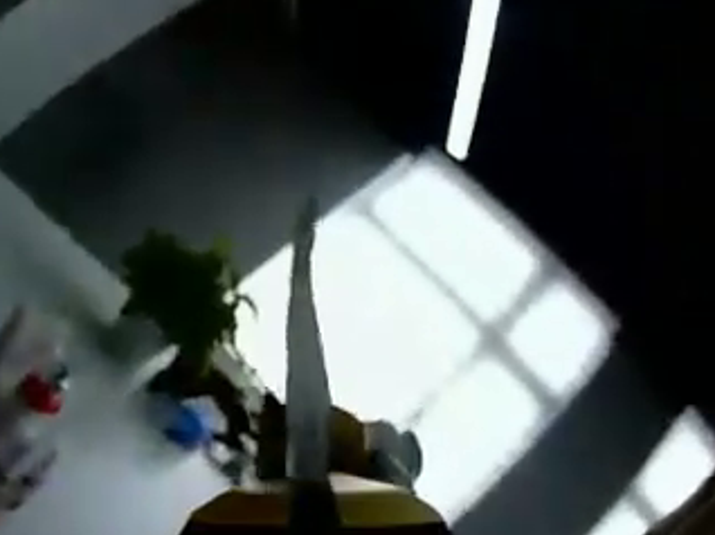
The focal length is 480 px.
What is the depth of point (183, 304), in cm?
109.9
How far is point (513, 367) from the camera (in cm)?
229.0
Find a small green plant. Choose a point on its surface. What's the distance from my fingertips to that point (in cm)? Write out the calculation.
Where the fingertips would meet: at (286, 459), depth: about 12.4 cm
Small green plant: at (183, 288), depth: about 111.3 cm
Ahead = object depth - fingertip depth = 111.3 - 12.4 = 98.9 cm
Right of the fingertips: about -26.5 cm
Down from the fingertips: about -1.8 cm
Total distance = sqrt(ahead^2 + right^2 + down^2) = sqrt(98.9^2 + (-26.5)^2 + (-1.8)^2) = 102.4 cm
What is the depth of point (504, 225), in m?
2.577
